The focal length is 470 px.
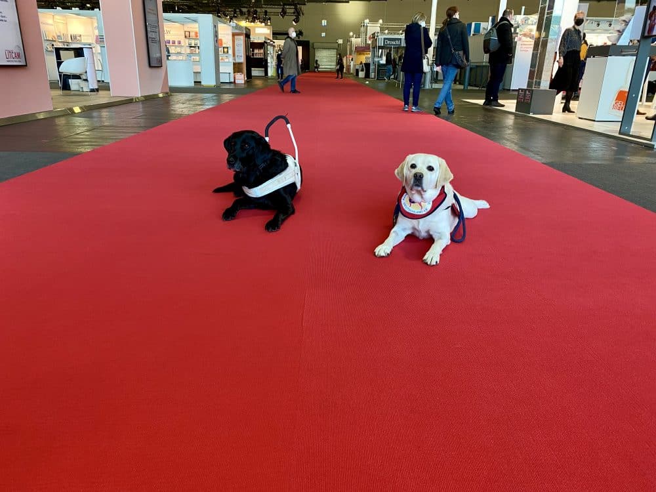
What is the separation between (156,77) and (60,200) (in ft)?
39.2

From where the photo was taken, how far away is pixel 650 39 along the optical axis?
7.06 m

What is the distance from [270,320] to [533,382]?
1106 mm

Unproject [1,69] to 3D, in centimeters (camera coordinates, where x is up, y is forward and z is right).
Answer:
(298, 787, -552)

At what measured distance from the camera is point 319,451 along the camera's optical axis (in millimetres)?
1404

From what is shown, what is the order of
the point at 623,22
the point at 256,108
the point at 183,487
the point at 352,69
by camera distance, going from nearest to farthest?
the point at 183,487 → the point at 256,108 → the point at 623,22 → the point at 352,69

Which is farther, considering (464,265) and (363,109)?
(363,109)

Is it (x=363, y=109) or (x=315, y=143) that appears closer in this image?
(x=315, y=143)

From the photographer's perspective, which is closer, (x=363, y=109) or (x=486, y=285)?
(x=486, y=285)

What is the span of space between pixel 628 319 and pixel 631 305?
174mm

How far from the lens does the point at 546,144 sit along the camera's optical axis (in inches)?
279

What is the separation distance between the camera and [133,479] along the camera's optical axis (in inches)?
51.0

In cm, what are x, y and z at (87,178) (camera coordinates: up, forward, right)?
(66, 450, -233)

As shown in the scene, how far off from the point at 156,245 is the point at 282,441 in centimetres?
185

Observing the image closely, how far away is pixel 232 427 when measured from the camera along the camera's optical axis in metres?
1.48

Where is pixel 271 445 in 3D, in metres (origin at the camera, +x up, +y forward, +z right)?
(-0.61, 1.42, -0.17)

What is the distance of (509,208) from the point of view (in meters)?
3.82

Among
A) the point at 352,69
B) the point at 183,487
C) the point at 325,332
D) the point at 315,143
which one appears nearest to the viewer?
the point at 183,487

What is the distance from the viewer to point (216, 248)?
2.89 m

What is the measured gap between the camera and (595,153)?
20.9ft

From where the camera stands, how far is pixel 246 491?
127 centimetres

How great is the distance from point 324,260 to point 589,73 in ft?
31.7

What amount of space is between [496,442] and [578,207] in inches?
121
